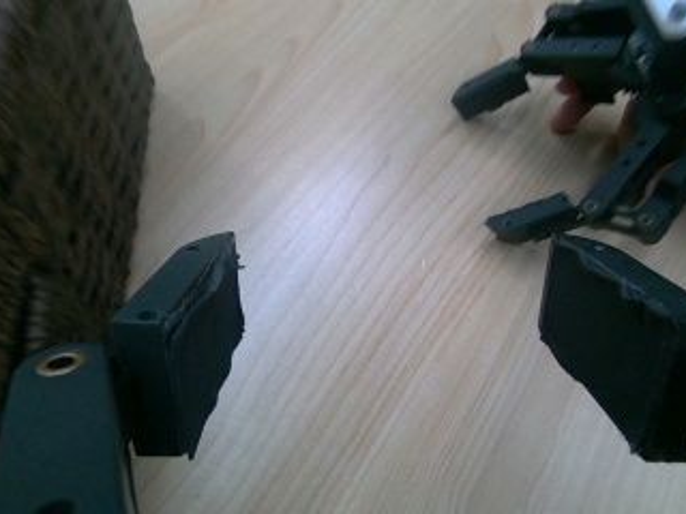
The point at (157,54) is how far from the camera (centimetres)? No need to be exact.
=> 27 cm
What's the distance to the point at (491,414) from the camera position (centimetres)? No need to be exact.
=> 21 cm
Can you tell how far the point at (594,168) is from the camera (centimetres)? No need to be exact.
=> 28 cm
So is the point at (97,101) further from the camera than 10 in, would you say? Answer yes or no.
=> No
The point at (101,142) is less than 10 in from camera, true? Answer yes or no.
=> Yes
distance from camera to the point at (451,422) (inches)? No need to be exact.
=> 8 in
